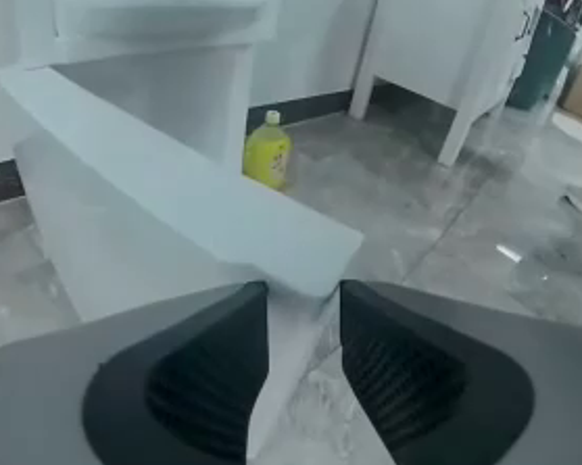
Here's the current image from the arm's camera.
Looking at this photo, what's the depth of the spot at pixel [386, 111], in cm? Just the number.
120.4
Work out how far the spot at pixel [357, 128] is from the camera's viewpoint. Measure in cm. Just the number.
105.6
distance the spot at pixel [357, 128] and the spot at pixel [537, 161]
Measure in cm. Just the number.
80.7
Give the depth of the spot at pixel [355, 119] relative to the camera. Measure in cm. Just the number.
110.5
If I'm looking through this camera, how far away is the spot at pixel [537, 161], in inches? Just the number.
43.1
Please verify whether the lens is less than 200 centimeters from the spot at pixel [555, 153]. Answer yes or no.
Yes.
